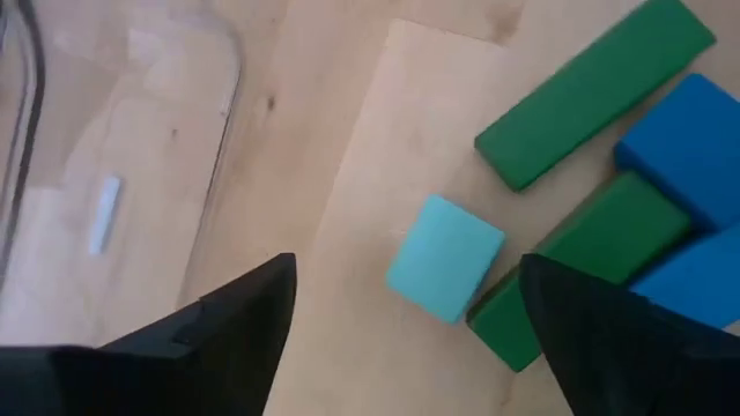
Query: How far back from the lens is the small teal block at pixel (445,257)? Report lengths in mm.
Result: 129mm
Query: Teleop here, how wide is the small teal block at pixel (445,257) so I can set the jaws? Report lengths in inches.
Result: 1.2in
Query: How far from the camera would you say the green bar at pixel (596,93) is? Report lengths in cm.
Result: 12.2cm
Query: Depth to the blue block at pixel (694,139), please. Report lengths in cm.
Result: 11.1cm
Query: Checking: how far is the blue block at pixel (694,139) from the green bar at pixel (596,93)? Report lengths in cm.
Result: 3.1cm
